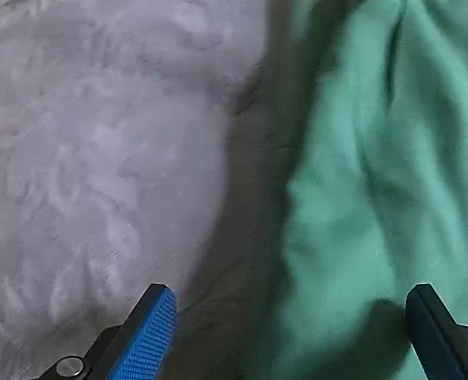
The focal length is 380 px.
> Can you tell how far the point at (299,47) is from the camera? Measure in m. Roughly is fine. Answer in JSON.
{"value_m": 0.17}
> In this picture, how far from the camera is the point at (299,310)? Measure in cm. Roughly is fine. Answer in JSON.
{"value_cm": 12}
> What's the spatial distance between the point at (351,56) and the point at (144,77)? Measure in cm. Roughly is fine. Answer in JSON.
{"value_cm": 10}
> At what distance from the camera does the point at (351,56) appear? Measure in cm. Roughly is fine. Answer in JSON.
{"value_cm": 15}
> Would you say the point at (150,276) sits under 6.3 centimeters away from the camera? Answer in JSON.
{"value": false}
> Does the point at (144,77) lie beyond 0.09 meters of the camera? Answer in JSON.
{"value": true}
